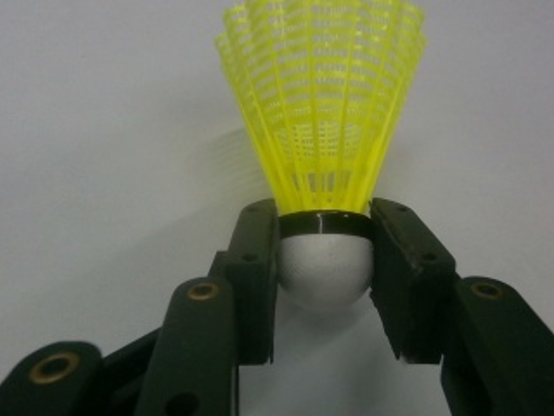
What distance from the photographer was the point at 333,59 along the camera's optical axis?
0.083 metres

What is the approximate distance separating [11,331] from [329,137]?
98 millimetres

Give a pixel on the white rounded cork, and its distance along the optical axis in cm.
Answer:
[326,271], 8.3 cm

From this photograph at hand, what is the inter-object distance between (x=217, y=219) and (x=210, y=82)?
0.221ft

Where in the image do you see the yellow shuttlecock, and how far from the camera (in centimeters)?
[322,113], 8.5 centimeters

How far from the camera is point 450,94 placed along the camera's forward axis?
0.186 meters

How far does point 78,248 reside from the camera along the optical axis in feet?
0.381

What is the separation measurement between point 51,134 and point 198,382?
0.122m

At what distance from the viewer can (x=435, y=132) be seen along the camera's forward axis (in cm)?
16.9

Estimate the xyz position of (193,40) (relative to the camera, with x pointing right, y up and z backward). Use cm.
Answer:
(-3.9, 7.7, -17.4)

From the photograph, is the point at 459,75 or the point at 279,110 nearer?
the point at 279,110

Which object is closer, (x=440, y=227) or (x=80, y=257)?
(x=80, y=257)

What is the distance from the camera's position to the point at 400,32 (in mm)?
85

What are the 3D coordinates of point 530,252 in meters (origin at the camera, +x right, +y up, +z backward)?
(0.099, -0.017, -0.143)

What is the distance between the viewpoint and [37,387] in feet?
0.169

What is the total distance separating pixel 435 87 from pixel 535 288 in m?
0.106

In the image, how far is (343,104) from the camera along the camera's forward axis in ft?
0.280

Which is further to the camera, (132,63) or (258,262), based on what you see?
(132,63)

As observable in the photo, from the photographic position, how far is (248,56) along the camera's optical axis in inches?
3.44
